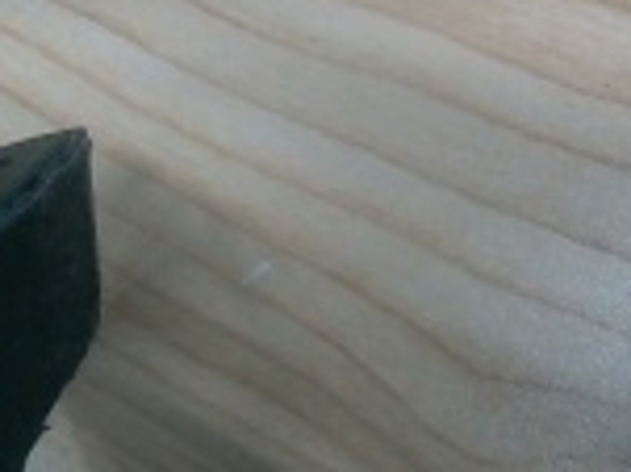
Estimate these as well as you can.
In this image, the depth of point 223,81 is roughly 4.6 in.
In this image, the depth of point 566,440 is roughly 3.9 in.
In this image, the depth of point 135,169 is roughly 4.4 in.
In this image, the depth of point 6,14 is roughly 4.8 in.
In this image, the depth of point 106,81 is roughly 4.6 in.
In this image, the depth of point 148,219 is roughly 4.3 in.
